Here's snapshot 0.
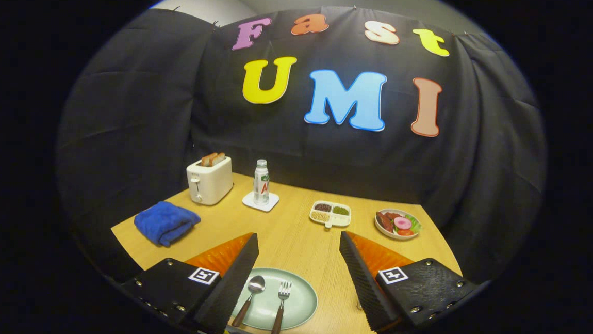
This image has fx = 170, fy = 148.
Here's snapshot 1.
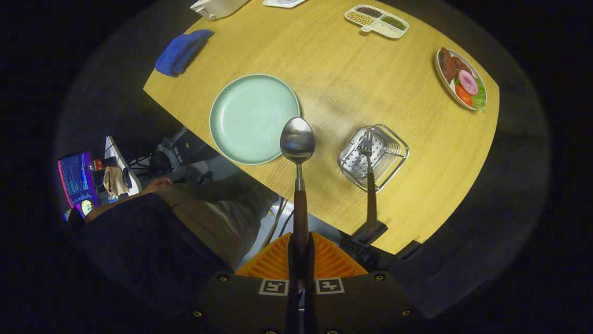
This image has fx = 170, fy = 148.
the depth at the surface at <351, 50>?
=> About 272 millimetres
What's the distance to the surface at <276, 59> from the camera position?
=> About 306 millimetres
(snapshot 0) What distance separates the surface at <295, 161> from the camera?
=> About 795 millimetres
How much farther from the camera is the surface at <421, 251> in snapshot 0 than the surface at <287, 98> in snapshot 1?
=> 58 millimetres
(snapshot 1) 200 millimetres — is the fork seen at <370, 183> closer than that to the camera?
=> No
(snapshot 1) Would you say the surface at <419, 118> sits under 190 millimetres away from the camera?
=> No
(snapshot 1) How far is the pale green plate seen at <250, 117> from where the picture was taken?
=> About 342 millimetres
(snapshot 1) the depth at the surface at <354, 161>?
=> About 319 millimetres
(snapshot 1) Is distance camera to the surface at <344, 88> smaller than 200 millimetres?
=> No
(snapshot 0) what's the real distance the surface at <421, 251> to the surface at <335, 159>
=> About 557 millimetres
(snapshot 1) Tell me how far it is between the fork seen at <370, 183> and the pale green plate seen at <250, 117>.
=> About 279 millimetres
